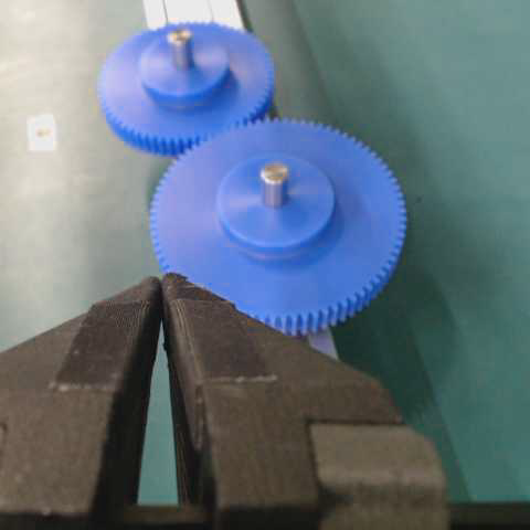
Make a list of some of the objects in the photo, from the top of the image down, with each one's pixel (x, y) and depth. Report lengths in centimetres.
metal shaft: [180, 40], 37.3 cm
blue plastic gear: [152, 105], 38.6 cm
white square tag: [41, 128], 46.2 cm
metal shaft: [274, 176], 31.6 cm
blue plastic gear: [311, 263], 32.3 cm

